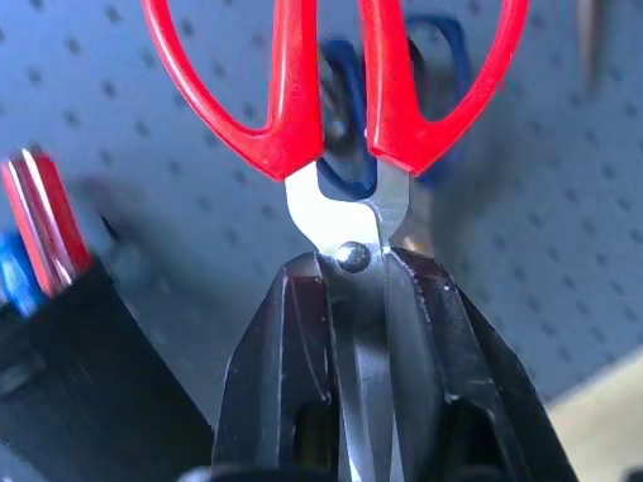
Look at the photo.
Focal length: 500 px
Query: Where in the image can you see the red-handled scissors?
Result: column 384, row 58
